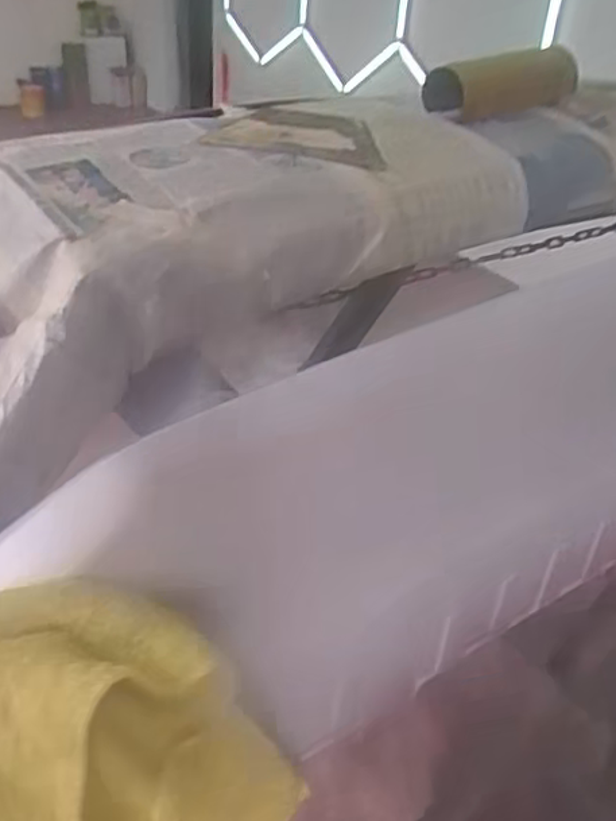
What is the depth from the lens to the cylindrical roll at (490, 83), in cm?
68.4
